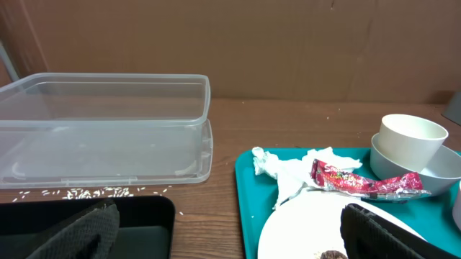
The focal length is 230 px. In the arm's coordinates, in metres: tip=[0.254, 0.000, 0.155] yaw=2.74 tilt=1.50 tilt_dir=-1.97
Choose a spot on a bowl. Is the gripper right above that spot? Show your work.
Bowl: at (439, 179)
Going straight down, the gripper lands: below the picture
Gap right in the picture ≈ 0.274 m
Gap up in the picture ≈ 0.161 m
Picture right, in the arm's axes = (cos(yaw), sin(yaw)) = (cos(2.74), sin(2.74)) = (-0.920, 0.391)
Picture up, in the arm's axes = (-sin(yaw), cos(yaw)) = (-0.391, -0.920)
Move = gap right · picture right + gap up · picture up = 0.274 · (-0.920, 0.391) + 0.161 · (-0.391, -0.920) = (-0.315, -0.041) m
Target = tip + move = (0.254, 0.000) + (-0.315, -0.041) = (-0.061, -0.041) m
Length of the move = √((-0.315)² + (-0.041)²) = 0.318 m
Lined up (within 0.02 m)? 0.318 ≥ 0.02, so no
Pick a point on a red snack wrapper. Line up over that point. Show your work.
Red snack wrapper: at (400, 188)
Going straight down, the gripper lands: below the picture
Gap right in the picture ≈ 0.220 m
Gap up in the picture ≈ 0.151 m
Picture right, in the arm's axes = (cos(yaw), sin(yaw)) = (cos(2.74), sin(2.74)) = (-0.920, 0.391)
Picture up, in the arm's axes = (-sin(yaw), cos(yaw)) = (-0.391, -0.920)
Move = gap right · picture right + gap up · picture up = 0.220 · (-0.920, 0.391) + 0.151 · (-0.391, -0.920) = (-0.261, -0.053) m
Target = tip + move = (0.254, 0.000) + (-0.261, -0.053) = (-0.007, -0.053) m
Length of the move = √((-0.261)² + (-0.053)²) = 0.266 m
Lined up before the move (within 0.02 m)? 0.266 ≥ 0.02, so no
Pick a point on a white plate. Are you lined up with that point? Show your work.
White plate: at (300, 234)
Going straight down, the gripper lands: below the picture
Gap right in the picture ≈ 0.087 m
Gap up in the picture ≈ 0.105 m
Picture right, in the arm's axes = (cos(yaw), sin(yaw)) = (cos(2.74), sin(2.74)) = (-0.920, 0.391)
Picture up, in the arm's axes = (-sin(yaw), cos(yaw)) = (-0.391, -0.920)
Move = gap right · picture right + gap up · picture up = 0.087 · (-0.920, 0.391) + 0.105 · (-0.391, -0.920) = (-0.121, -0.063) m
Target = tip + move = (0.254, 0.000) + (-0.121, -0.063) = (0.133, -0.063) m
Length of the move = √((-0.121)² + (-0.063)²) = 0.136 m
Lined up (within 0.02 m)? 0.136 ≥ 0.02, so no
